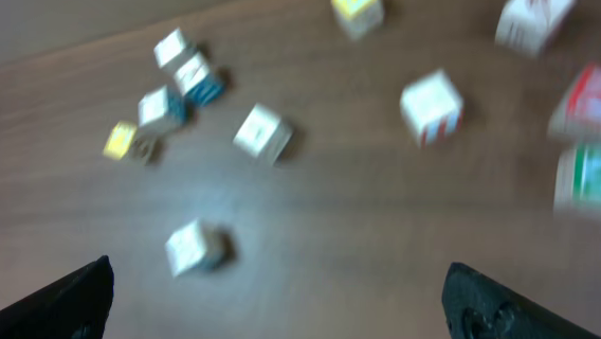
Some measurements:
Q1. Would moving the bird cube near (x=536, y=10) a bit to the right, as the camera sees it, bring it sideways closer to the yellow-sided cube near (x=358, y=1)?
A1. No.

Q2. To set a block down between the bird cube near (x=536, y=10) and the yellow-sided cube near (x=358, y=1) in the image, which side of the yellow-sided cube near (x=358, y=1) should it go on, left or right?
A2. Right.

